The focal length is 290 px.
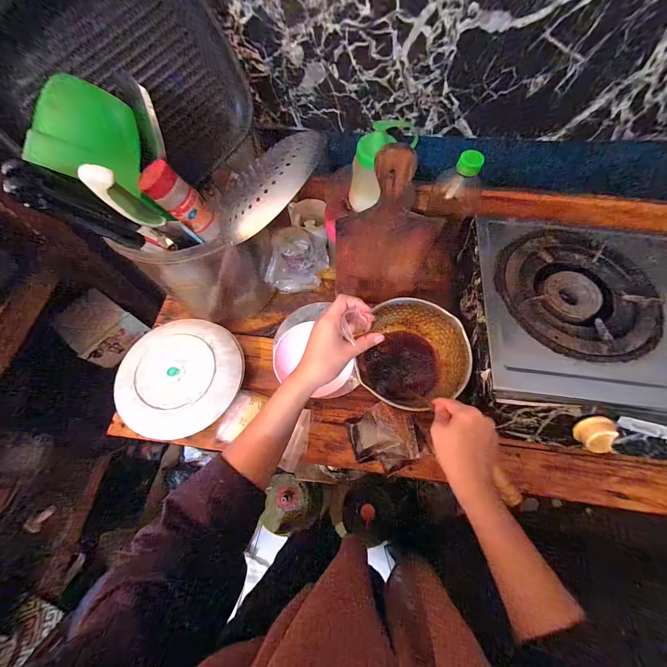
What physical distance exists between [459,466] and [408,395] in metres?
0.175

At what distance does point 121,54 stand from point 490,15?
460 mm

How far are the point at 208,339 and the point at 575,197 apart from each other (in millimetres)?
698

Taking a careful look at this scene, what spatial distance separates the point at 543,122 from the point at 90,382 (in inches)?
53.48

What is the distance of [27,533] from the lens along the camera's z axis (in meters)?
0.723

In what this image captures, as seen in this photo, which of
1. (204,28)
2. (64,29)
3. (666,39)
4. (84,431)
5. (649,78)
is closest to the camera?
(64,29)

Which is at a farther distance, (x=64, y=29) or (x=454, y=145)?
(x=454, y=145)

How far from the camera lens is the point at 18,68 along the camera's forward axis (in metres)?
0.291

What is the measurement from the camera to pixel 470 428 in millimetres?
339

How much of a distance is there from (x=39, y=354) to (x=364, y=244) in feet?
2.864

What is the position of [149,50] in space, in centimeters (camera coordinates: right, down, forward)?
(-21.4, -32.9, 33.4)

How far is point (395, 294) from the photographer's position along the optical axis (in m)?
0.559

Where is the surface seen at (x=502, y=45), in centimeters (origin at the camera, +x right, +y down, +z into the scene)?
(23.7, -40.5, 40.3)

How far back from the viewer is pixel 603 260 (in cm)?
47.9

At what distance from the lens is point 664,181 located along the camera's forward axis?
57.0 centimetres

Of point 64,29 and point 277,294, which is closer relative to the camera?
point 64,29

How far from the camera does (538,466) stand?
1.497 feet

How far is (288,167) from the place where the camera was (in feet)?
0.908

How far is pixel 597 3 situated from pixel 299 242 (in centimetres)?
49.7

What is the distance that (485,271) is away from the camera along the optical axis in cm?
46.9

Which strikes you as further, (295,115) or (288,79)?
(295,115)

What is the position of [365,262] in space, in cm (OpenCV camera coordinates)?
(5.3, -11.9, 48.3)

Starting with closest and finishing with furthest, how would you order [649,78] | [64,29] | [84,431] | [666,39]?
[64,29]
[666,39]
[649,78]
[84,431]
